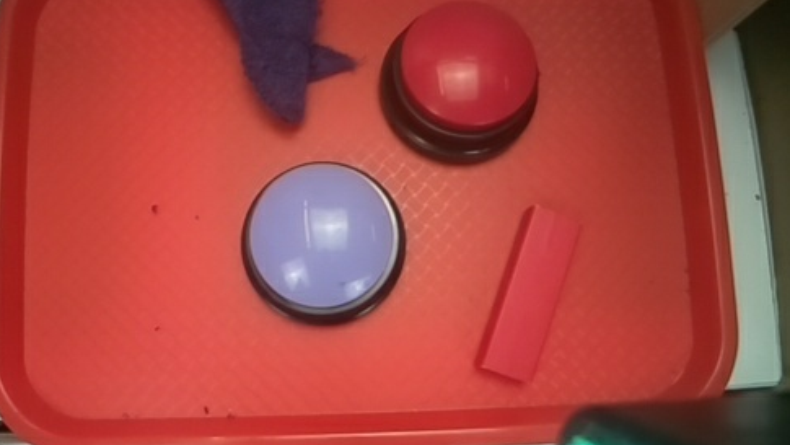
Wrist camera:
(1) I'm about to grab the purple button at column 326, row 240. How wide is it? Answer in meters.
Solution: About 0.080 meters.
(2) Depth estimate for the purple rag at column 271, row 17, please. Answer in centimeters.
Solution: About 28.9 centimeters.
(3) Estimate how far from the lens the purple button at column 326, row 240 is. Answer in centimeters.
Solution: About 27.3 centimeters.
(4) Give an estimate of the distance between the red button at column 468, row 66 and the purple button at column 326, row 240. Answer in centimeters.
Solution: About 11.3 centimeters.
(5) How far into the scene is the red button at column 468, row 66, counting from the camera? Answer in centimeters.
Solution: About 26.6 centimeters.
